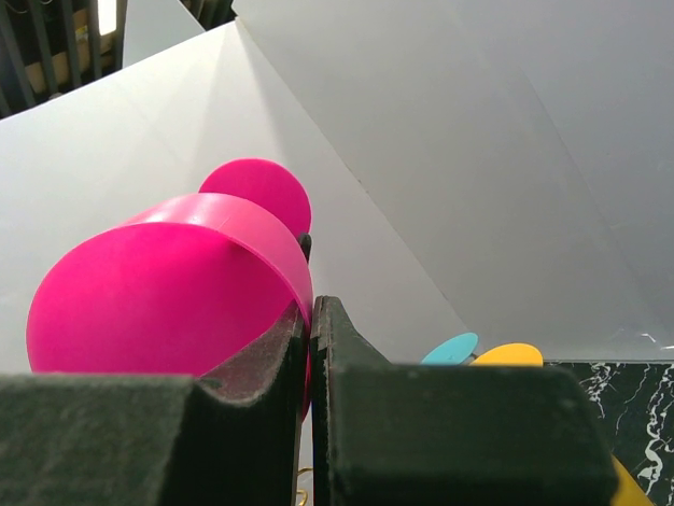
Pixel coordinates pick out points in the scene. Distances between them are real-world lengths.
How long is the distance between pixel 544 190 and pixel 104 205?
28.28 inches

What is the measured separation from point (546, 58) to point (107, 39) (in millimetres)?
2678

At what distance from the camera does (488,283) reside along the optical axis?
2.847 ft

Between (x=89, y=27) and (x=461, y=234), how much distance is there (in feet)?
8.193

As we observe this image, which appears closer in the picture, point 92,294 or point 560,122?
point 92,294

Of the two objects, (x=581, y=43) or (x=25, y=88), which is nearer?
(x=581, y=43)

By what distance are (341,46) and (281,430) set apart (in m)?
0.800

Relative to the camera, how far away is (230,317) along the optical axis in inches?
6.76

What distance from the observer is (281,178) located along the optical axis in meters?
0.270

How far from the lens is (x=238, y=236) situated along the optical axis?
0.119 metres

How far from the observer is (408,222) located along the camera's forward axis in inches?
36.13

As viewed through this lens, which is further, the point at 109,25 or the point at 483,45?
the point at 109,25

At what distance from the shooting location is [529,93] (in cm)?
60.1

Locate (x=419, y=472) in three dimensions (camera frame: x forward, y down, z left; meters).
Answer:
(0.029, 0.015, -0.006)

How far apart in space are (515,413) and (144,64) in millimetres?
907

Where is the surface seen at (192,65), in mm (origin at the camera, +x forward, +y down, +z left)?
(819, -365, 282)

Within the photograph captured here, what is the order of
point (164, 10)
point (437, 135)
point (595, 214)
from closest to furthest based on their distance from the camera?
point (595, 214) → point (437, 135) → point (164, 10)

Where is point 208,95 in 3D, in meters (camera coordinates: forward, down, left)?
(0.822, -0.307, 0.251)

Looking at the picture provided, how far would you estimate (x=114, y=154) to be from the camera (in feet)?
2.382

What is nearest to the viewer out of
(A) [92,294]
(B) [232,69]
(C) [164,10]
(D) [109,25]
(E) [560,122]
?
(A) [92,294]

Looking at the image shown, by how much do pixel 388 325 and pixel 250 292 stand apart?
755 millimetres

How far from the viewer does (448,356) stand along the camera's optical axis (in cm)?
42.2

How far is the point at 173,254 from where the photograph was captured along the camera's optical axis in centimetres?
15.3
